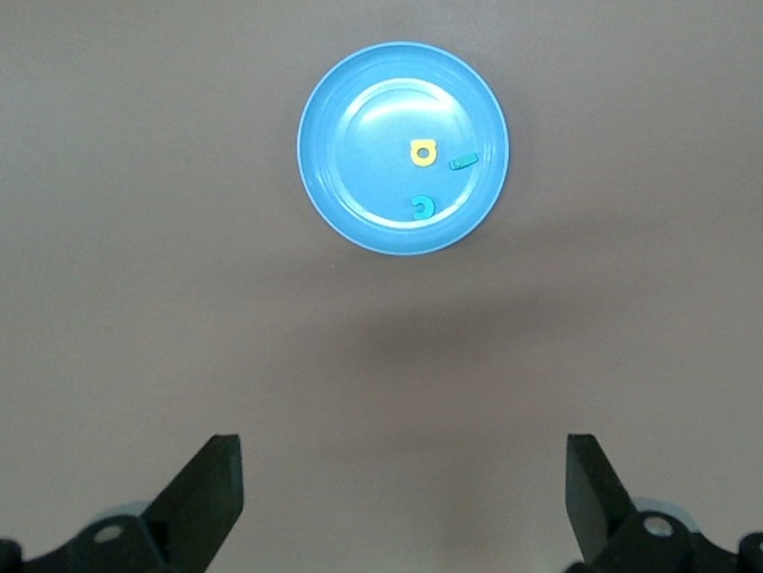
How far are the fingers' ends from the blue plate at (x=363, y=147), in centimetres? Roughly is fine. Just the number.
40
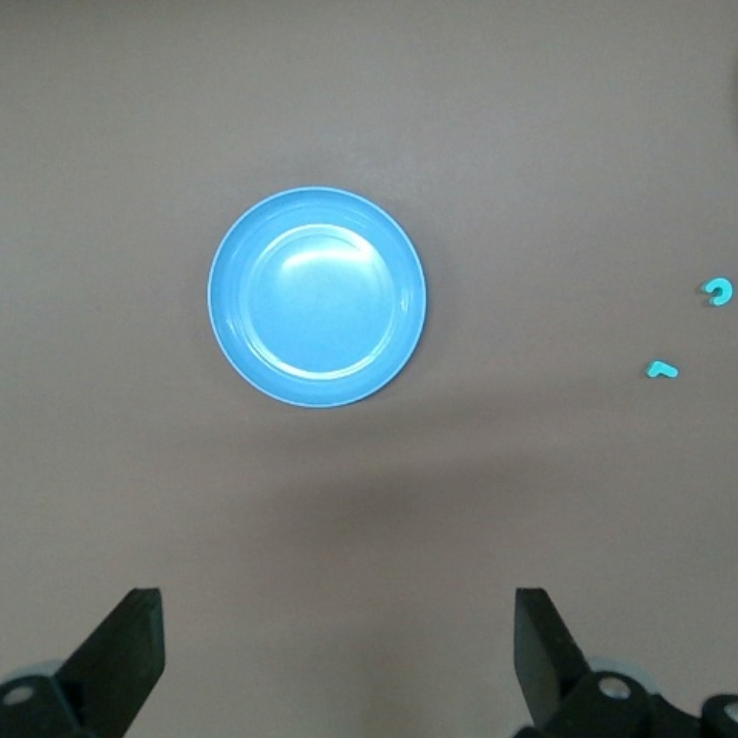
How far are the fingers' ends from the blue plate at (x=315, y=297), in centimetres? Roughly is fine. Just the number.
42
